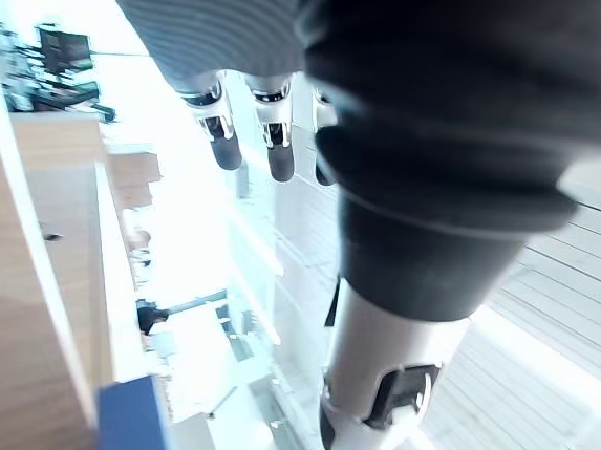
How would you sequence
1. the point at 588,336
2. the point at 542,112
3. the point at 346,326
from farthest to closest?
1. the point at 588,336
2. the point at 346,326
3. the point at 542,112

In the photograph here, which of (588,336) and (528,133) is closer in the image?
(528,133)

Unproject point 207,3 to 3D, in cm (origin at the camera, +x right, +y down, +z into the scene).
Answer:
(-1.8, -4.3, 6.6)

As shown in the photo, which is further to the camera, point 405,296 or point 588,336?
point 588,336

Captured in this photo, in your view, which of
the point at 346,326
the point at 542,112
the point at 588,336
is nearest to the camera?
the point at 542,112

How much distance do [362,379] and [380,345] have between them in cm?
1.0

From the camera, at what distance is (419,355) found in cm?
6.1

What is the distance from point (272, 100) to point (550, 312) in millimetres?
1707

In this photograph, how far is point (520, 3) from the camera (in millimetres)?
35

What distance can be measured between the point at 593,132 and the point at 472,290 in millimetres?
30

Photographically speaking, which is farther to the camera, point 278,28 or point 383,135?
point 278,28

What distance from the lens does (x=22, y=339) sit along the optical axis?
230 millimetres

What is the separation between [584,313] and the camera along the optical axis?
4.091 ft

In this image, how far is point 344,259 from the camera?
6.3 cm

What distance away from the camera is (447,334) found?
0.061 meters

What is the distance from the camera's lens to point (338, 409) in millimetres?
75

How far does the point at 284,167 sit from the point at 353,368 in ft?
0.614

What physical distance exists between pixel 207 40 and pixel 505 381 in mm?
2036

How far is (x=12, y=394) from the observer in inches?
9.27

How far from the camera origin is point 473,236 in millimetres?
49

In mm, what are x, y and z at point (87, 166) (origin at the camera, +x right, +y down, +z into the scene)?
(-564, -155, 889)

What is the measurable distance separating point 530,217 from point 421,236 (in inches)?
0.62

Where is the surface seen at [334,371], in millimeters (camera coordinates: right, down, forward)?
(8, 34, 72)
